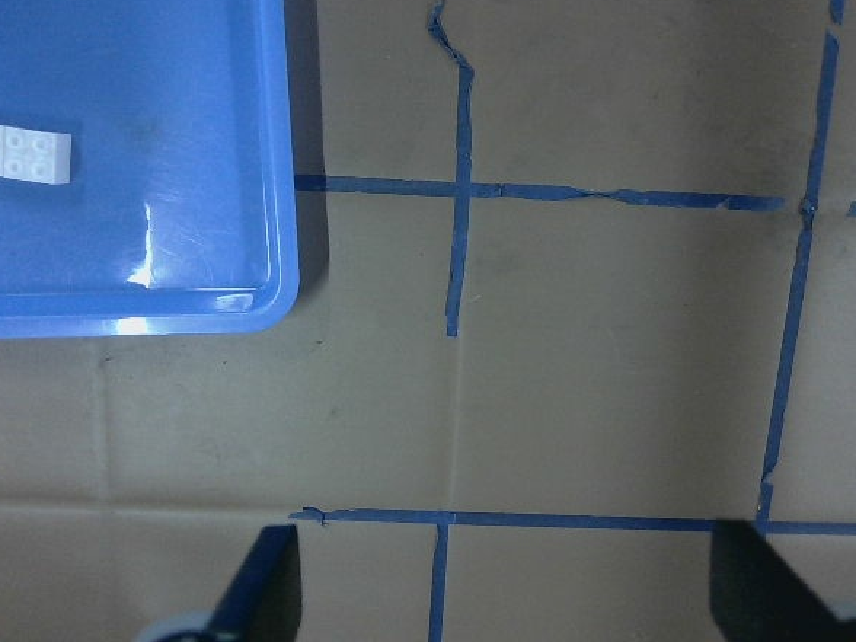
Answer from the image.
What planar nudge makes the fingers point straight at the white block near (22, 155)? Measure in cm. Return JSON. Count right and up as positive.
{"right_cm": -28.3, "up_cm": 11.4}
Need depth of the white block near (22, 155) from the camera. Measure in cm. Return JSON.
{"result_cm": 42.4}
